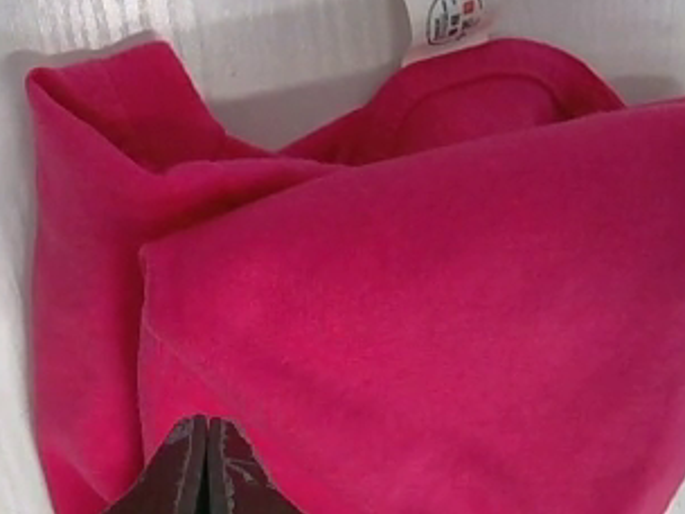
camera-to-point at (x=672, y=463) distance ... 10 inches
the point at (x=357, y=19) camera depth ... 9 inches
the point at (x=75, y=422) range from camera ... 8 inches
the point at (x=539, y=80) distance from viewpoint ... 9 inches
the point at (x=156, y=276)/the point at (x=577, y=409) farther from lens ... The point at (x=577, y=409)
range to the point at (x=454, y=332) ... 8 inches
